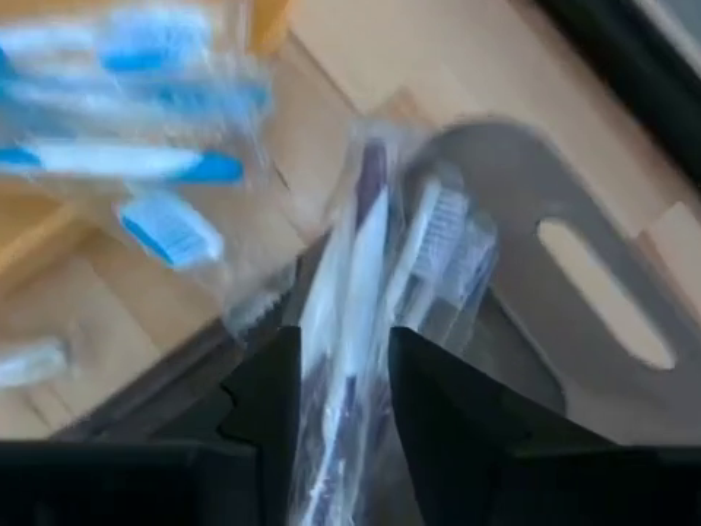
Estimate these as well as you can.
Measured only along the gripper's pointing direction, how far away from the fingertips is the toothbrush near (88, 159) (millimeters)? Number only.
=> 41
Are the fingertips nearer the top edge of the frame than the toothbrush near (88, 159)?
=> no
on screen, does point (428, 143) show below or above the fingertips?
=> above
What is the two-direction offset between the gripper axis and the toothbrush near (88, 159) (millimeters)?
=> 71 left; 36 up
